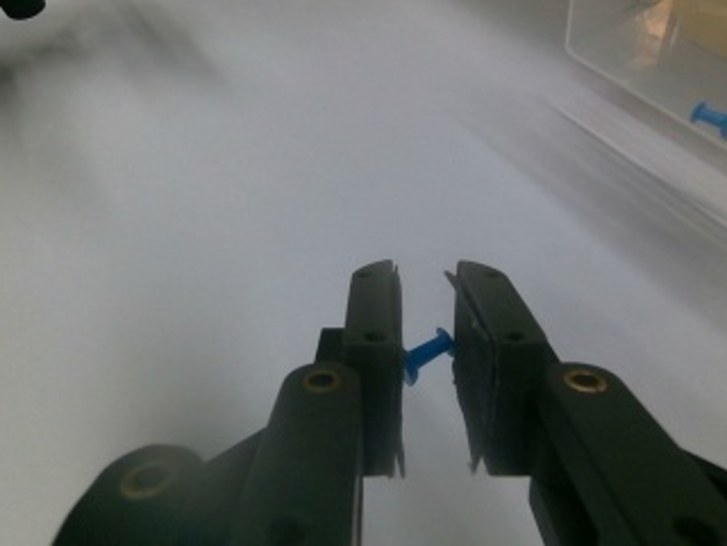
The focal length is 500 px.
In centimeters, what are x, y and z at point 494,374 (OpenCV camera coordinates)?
(2.0, 1.5, 7.4)

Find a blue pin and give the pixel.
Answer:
[428,353]

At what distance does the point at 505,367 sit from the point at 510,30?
9.07 inches

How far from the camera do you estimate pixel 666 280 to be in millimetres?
156

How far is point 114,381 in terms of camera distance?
6.99 inches

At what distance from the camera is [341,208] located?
202 mm

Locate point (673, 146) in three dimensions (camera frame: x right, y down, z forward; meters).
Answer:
(0.121, -0.049, 0.186)

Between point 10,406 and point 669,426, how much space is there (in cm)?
21.6

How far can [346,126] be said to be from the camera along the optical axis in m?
0.231

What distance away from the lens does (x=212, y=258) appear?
20.1cm

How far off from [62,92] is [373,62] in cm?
18.7

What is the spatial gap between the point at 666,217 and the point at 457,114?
0.319 feet

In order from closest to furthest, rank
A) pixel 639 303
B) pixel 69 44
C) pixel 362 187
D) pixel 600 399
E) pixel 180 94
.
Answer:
pixel 600 399, pixel 639 303, pixel 362 187, pixel 180 94, pixel 69 44

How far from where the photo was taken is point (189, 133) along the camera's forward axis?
25.1cm

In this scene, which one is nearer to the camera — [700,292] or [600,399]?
[600,399]

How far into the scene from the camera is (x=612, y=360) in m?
0.145

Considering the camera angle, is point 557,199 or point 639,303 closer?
point 639,303

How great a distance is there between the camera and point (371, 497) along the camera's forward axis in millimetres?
138
